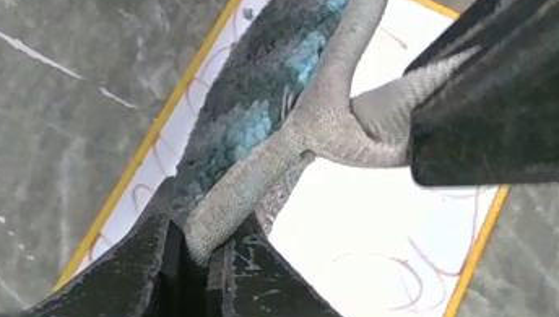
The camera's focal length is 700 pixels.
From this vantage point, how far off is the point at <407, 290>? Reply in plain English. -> 42.5 centimeters from the camera.
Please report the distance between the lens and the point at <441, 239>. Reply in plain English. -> Roughly 43.4 centimeters from the viewpoint.
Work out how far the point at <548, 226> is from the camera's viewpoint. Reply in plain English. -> Somewhere near 44.4 centimeters.
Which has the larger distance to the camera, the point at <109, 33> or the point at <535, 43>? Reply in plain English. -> Looks like the point at <109, 33>.
